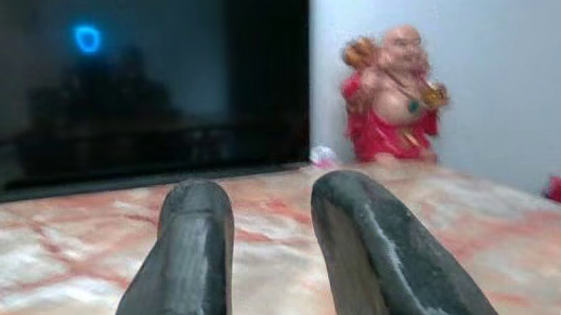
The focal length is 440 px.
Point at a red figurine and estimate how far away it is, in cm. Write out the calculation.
Pixel: (393, 104)
Edges: (342, 94), (446, 94)
Apparent size = 446 − 342 = 104 px
Real size ≈ 29.3 cm
Distance = focal length × real size ÷ apparent size = 440 × 29.3 ÷ 104 = 124.0 cm
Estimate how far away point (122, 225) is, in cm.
63.7
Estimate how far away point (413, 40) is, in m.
1.204
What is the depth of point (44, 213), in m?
0.729
